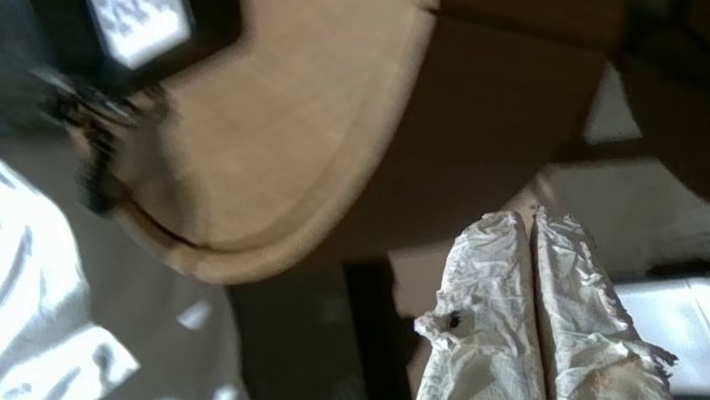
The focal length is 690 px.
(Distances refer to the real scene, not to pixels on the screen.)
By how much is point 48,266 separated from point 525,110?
595 mm

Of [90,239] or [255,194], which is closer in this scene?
[255,194]

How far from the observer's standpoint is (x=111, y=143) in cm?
47.6

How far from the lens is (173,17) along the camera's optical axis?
1.205 feet

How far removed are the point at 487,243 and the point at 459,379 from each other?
1.09 inches

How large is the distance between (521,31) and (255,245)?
0.576 ft

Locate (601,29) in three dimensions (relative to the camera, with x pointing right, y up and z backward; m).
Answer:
(0.136, 0.095, -0.372)

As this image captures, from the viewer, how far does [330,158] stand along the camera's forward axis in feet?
1.064

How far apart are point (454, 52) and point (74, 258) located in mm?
604

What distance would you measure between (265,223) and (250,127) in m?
0.050

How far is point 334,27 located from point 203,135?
130 millimetres

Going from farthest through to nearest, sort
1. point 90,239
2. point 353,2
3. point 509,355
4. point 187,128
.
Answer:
point 90,239, point 187,128, point 353,2, point 509,355

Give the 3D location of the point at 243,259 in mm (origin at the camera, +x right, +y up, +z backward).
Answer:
(-60, -33, -388)

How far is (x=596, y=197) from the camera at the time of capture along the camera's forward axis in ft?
3.190

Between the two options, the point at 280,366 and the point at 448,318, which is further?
the point at 280,366

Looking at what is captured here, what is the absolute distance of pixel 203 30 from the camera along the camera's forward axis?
37.0 centimetres

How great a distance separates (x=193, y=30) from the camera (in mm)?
368

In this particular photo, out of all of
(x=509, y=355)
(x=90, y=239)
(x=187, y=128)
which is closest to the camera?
(x=509, y=355)

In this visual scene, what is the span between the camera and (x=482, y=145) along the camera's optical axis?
1.174ft

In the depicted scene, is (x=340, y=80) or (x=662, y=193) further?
(x=662, y=193)

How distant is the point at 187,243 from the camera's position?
45.1 cm

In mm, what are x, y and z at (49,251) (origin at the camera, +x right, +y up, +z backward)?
(-319, -58, -781)

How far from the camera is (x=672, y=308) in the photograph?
0.568 meters
